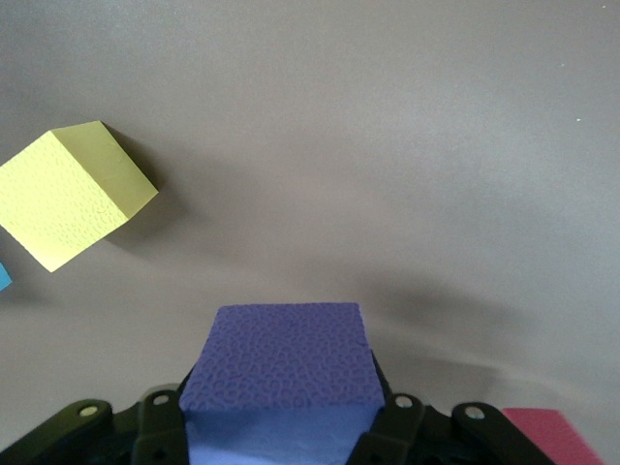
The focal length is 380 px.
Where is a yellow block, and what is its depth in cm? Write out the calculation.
Location: (72, 186)
Edges: (11, 233), (122, 149)
Span in pixels = √((122 − 11)² + (233 − 149)²) = 139 px
Physical span ≈ 8.2 cm
Distance = focal length × physical span ÷ span in pixels = 380 × 8.2 ÷ 139 = 22.4 cm
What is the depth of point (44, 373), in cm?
32.2
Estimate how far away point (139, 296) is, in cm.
30.2
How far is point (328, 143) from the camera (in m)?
0.269
